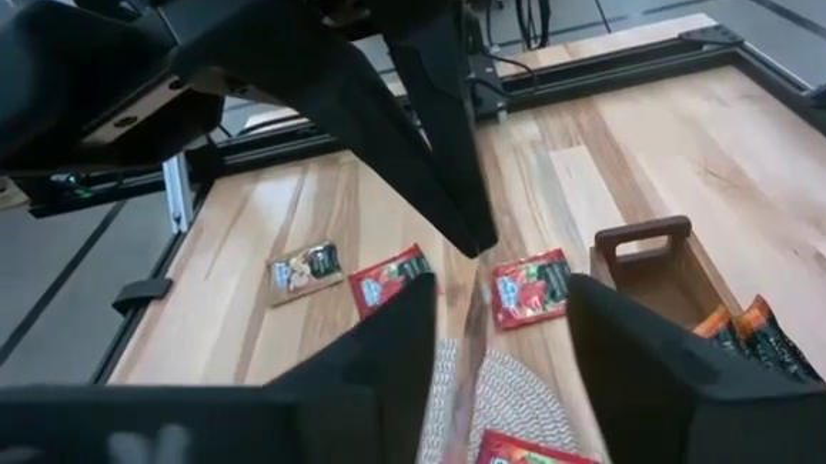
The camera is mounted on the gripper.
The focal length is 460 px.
| the red tea sachet at (531,279) distance along gripper axis | 258 mm. |
| required lateral move for the red tea sachet at (531,279) | Right. |
